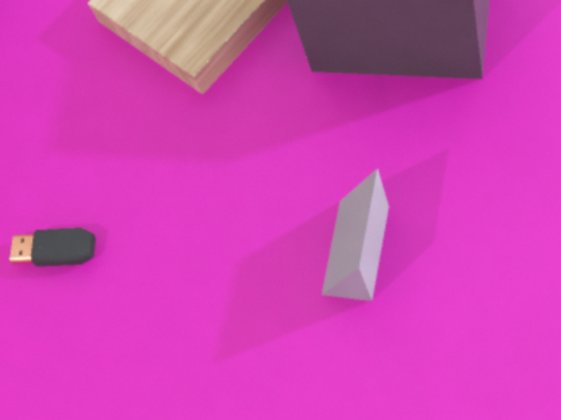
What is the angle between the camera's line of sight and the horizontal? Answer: about 64°
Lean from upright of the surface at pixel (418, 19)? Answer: about 0°
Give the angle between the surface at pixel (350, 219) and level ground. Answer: about 61°
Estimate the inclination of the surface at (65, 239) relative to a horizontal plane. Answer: about 0°
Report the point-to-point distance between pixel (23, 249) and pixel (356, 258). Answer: about 17.6 centimeters
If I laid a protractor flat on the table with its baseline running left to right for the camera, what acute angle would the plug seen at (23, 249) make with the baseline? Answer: about 2°
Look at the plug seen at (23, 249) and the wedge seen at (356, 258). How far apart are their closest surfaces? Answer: about 11.7 centimeters
